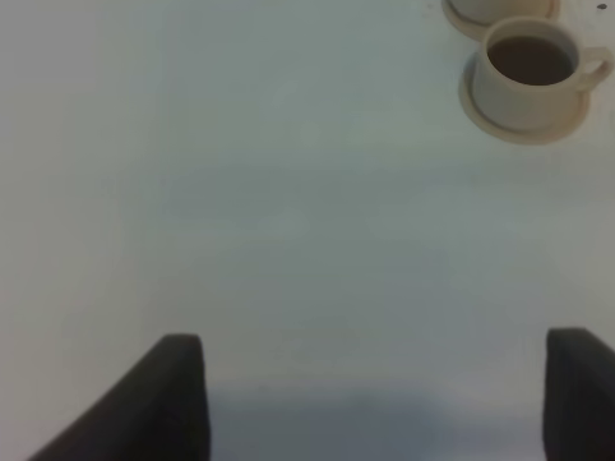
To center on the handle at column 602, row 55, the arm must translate right.
